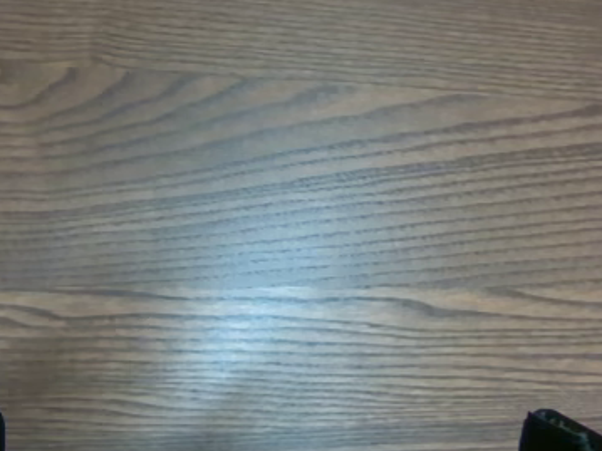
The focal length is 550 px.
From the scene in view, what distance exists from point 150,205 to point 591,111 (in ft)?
0.929

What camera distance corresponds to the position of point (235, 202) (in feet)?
0.959

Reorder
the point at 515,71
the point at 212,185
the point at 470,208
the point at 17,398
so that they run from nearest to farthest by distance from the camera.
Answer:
the point at 17,398, the point at 212,185, the point at 470,208, the point at 515,71

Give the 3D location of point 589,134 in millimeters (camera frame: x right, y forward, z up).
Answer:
(182, 357, 57)

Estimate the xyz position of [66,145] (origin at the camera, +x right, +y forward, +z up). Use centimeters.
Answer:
(-12.3, 27.7, 4.2)

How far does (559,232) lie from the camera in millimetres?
337

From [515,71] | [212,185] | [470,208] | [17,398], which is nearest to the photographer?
[17,398]

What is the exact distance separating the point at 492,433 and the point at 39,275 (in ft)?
0.827

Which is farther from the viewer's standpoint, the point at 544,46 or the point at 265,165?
the point at 544,46

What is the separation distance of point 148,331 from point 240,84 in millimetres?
145

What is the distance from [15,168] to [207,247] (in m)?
0.105

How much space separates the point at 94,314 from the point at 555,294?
25.9 centimetres

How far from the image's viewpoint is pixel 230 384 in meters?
0.272

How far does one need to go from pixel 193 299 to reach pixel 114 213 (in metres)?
0.060

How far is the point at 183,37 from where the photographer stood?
30.6cm

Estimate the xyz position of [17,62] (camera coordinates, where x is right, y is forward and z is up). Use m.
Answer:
(-0.151, 0.280, 0.086)

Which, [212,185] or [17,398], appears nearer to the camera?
[17,398]

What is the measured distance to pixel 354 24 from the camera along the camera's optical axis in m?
0.334

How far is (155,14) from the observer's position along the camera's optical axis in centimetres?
30.5

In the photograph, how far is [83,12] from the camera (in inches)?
11.61

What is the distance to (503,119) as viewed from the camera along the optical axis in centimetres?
34.5

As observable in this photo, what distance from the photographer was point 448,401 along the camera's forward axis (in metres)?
0.297

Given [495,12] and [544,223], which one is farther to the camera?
[495,12]
